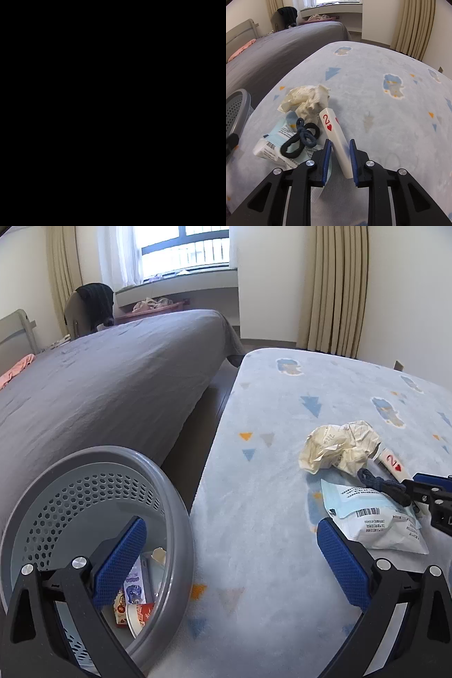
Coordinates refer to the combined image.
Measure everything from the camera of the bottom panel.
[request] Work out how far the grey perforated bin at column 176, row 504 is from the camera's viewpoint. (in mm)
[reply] The depth is 172 millimeters.
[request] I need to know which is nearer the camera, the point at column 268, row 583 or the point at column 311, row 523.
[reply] The closer one is the point at column 268, row 583.
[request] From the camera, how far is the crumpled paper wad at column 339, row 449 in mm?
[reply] Maybe 184 millimeters.
